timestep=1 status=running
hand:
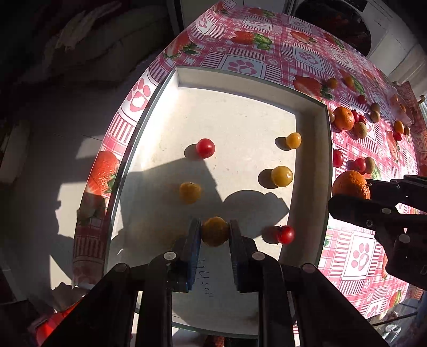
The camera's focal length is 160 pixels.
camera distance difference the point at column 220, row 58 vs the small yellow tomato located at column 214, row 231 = 116 mm
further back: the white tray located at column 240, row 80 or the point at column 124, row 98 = the point at column 124, row 98
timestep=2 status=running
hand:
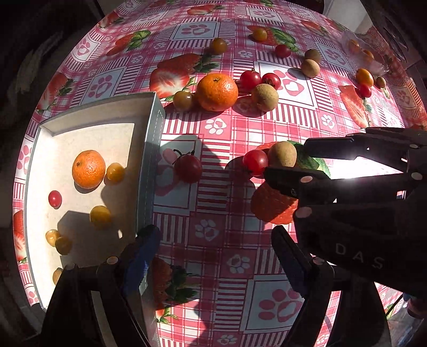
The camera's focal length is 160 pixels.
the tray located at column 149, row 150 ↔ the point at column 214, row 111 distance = 70 mm
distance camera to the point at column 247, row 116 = 153 mm
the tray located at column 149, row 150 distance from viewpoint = 121 mm
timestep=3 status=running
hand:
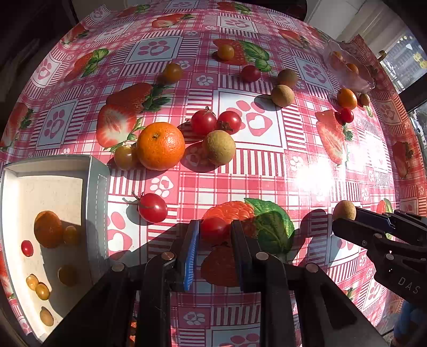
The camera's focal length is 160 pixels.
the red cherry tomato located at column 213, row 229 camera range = 123 mm
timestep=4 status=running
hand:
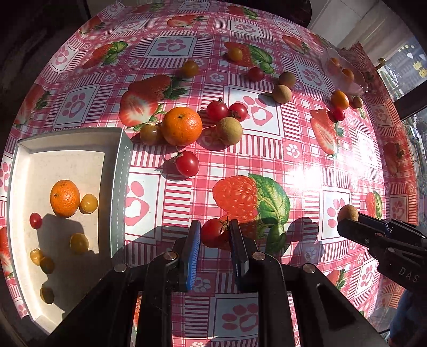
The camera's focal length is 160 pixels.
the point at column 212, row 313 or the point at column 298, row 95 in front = the point at column 212, row 313
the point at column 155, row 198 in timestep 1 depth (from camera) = 174 mm
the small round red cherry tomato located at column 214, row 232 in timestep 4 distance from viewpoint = 124 mm
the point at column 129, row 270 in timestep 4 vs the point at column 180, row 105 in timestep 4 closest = the point at column 129, row 270 in timestep 4
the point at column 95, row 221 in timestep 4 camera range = 135 mm
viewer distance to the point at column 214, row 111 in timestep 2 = 145 mm
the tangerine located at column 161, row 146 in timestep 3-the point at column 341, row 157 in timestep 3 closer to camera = the tangerine located at column 161, row 146 in timestep 3
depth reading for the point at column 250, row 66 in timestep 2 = 166 mm
